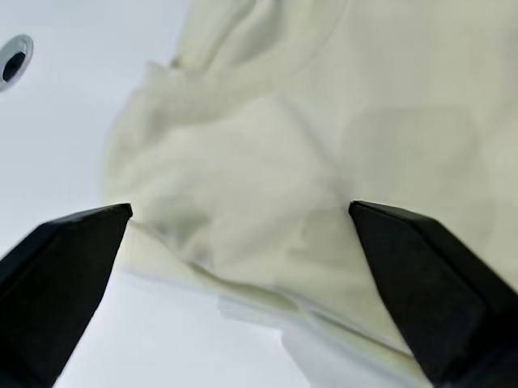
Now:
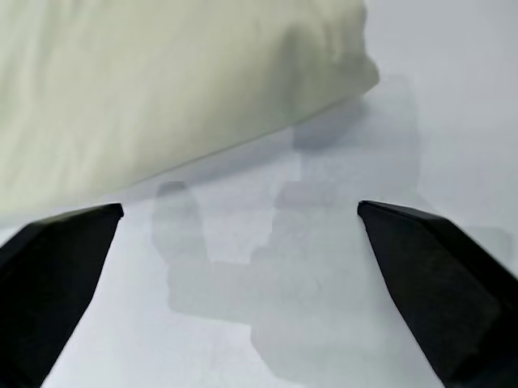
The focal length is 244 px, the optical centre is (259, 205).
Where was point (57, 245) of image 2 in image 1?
on the gripper
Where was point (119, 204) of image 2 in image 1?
on the gripper
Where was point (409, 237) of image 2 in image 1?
on the gripper
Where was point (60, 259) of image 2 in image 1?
on the gripper
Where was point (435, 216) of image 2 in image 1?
on the gripper
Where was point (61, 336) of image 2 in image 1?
on the gripper
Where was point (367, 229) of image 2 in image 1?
on the gripper
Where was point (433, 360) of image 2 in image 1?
on the gripper
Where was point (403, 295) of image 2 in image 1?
on the gripper
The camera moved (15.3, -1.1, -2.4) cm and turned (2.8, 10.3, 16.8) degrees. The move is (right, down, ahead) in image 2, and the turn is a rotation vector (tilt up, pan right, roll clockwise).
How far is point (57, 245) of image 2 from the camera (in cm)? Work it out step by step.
In image 1: it moves with the camera, so can't triangulate
Estimated depth ≈ 6.6 cm
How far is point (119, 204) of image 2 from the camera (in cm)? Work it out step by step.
In image 1: it moves with the camera, so can't triangulate
Estimated depth ≈ 10.1 cm
